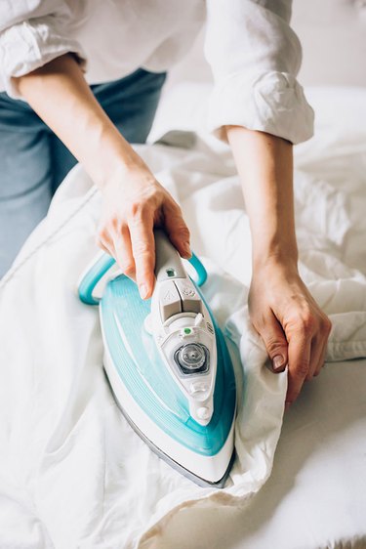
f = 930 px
Depth estimate for the shirt cuff at 262,105, please. (Unit: centimetres) Tell me briefly.
From the lens, the shirt cuff at 262,105 is about 105.9 cm away.
Depth estimate for the steam iron at 169,362, please. (Unit: centimetres) Tell me briefly.
From the lens, the steam iron at 169,362 is about 94.3 cm away.
Depth estimate for point 273,30, please. (Unit: centimetres) Tell me briefly.
From the lens, point 273,30 is about 108.3 cm away.
Depth estimate for point 55,256, please. (Unit: centimetres) Tell me briefly.
From the lens, point 55,256 is about 113.1 cm away.
Depth estimate for point 28,290, please. (Unit: centimetres) Tell me briefly.
From the lens, point 28,290 is about 110.5 cm away.
